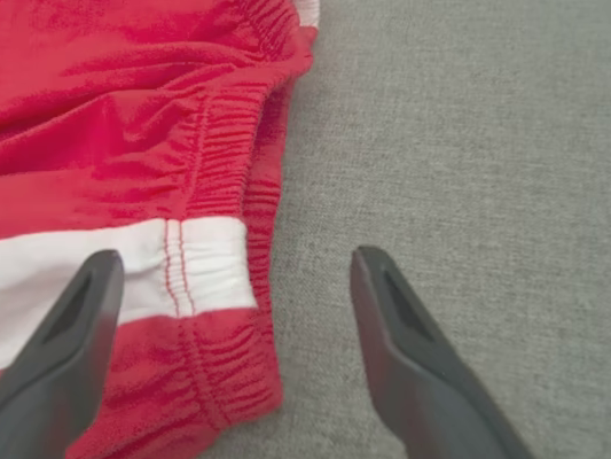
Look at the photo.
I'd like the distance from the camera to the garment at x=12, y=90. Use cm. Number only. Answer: 17.6
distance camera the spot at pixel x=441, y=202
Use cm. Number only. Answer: 16.6
